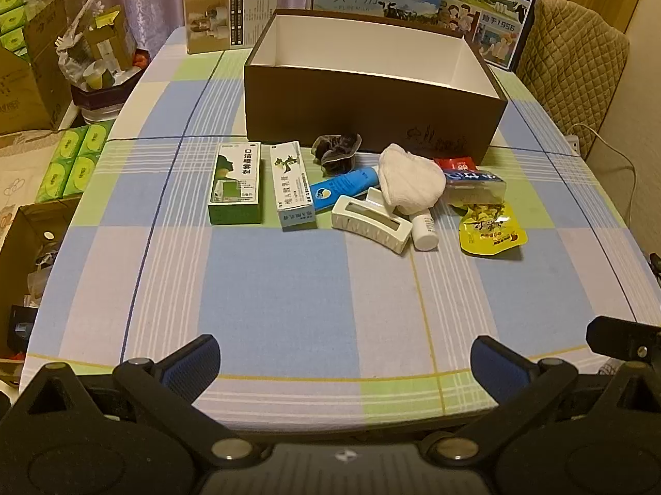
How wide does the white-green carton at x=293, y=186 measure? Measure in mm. About 38 mm
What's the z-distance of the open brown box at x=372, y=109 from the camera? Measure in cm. About 47.2 cm
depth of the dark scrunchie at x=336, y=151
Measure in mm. About 462 mm
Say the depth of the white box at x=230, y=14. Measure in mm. About 627 mm
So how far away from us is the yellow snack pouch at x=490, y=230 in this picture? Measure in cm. About 44.0 cm
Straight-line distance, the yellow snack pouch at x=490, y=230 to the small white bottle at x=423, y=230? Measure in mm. About 95 mm
